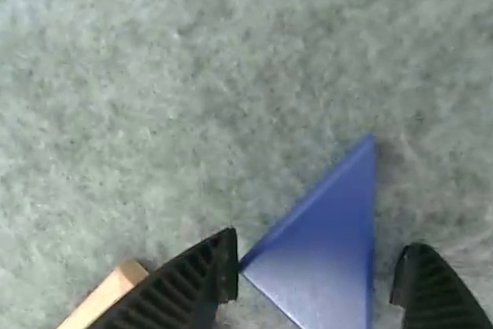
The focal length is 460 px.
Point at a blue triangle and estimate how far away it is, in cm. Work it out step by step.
Position in the image: (311, 264)
Endpoints: (241, 259), (372, 262)
Size in the image = √((372 - 241)² + (262 - 259)²) = 131 px
Actual size ≈ 3.8 cm
Distance from the camera = focal length · actual size / size in the image = 460 · 3.8 / 131 = 13.3 cm
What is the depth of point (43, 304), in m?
0.165
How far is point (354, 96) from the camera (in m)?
0.131
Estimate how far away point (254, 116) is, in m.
0.138
